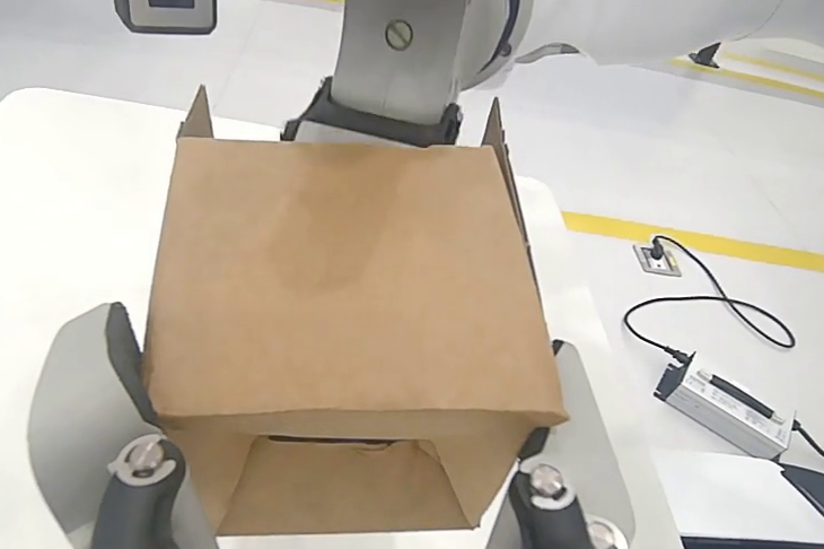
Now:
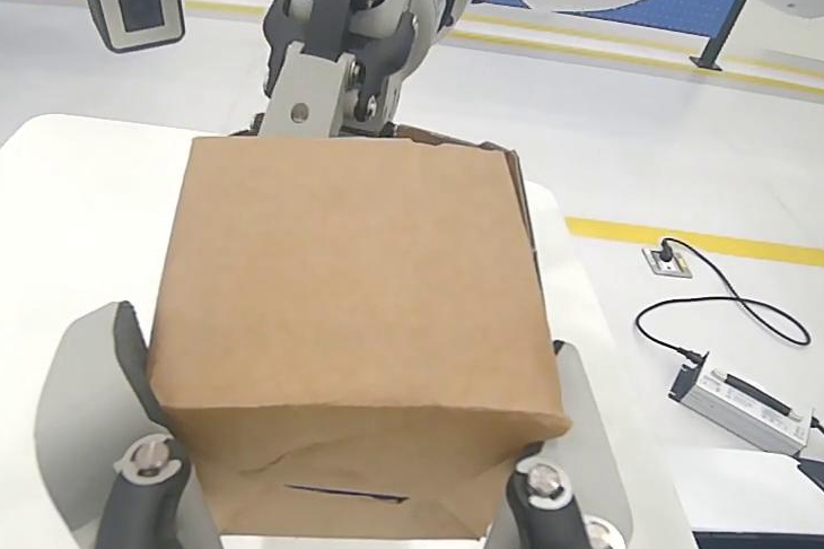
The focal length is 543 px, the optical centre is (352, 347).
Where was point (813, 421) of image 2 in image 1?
[794, 425]
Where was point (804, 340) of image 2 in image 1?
[788, 343]
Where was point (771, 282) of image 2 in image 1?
[759, 284]
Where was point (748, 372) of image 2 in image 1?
[733, 373]
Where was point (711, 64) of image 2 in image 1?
[708, 61]
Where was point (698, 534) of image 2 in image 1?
[684, 539]
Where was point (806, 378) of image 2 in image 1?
[789, 382]
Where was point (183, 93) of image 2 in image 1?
[174, 68]
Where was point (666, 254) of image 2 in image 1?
[657, 252]
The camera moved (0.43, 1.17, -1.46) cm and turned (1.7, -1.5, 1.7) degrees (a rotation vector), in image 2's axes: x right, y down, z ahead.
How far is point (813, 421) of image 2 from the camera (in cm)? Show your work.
Same point in image 1: (794, 425)
Lens distortion: too large to triangulate
Estimated depth ≈ 117.4 cm
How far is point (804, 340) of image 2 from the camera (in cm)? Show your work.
Same point in image 1: (788, 343)
Lens distortion: too large to triangulate
Estimated depth ≈ 140.2 cm
